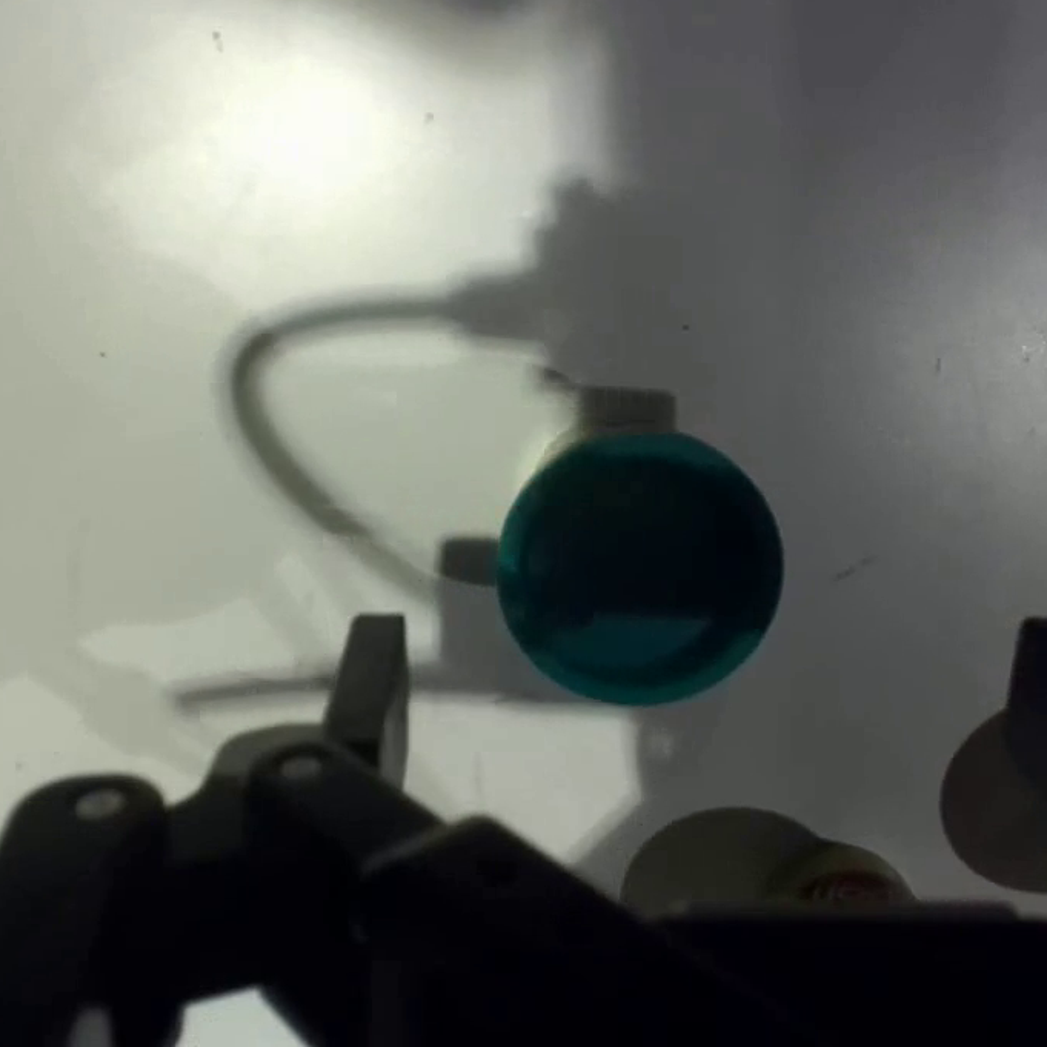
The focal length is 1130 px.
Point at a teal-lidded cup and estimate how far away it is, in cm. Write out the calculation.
Location: (641, 541)
Endpoints: (495, 568), (781, 568)
Size in pixels = 781 - 495 = 286 px
Physical size: about 5.1 cm
Distance from the camera = focal length * physical size / size in pixels = 1130 * 5.1 / 286 = 20.2 cm
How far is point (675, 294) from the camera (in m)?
0.242
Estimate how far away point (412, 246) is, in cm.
24.1
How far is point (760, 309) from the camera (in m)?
0.242
